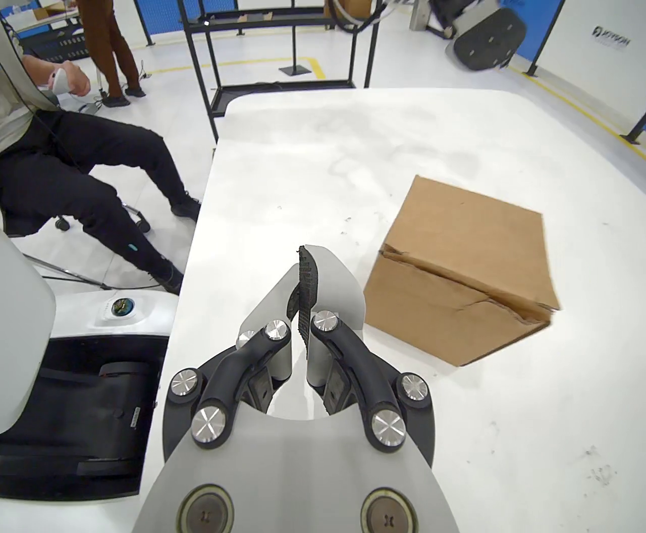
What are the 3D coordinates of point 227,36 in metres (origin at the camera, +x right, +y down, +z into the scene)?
(-1.077, -3.121, 3.199)

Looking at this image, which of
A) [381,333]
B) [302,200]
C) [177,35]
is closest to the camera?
[381,333]

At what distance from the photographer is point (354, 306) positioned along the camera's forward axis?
9.9cm

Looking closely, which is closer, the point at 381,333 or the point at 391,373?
the point at 391,373

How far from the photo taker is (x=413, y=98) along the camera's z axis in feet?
1.425

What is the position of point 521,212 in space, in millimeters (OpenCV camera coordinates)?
(128, -30, 137)

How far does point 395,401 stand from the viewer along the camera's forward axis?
6.2 centimetres

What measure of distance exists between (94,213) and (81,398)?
45.9cm

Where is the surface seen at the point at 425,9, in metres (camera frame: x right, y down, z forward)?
(1.533, -3.261, 2.834)

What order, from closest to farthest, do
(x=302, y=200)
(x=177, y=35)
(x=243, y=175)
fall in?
(x=302, y=200)
(x=243, y=175)
(x=177, y=35)

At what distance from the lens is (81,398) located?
18.54 inches

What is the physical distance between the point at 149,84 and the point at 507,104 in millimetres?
3098

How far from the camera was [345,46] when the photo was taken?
280.0cm

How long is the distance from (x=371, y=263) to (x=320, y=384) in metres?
0.145

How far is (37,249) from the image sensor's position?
3.646 ft

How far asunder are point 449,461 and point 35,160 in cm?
98.2

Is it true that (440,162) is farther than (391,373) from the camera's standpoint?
Yes

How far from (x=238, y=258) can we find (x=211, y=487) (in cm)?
19.0

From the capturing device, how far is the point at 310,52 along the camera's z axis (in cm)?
266.6

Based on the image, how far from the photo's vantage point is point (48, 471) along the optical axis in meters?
0.397

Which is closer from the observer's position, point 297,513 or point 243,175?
point 297,513

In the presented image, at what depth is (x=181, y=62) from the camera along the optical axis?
2727 millimetres

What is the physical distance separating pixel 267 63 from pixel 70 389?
3055 millimetres
